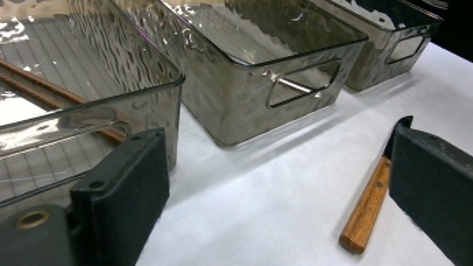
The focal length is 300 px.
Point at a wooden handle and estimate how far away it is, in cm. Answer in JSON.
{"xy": [355, 235], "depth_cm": 18.6}
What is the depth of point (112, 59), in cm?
25.1
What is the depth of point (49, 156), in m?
0.192
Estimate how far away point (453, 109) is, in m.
0.361
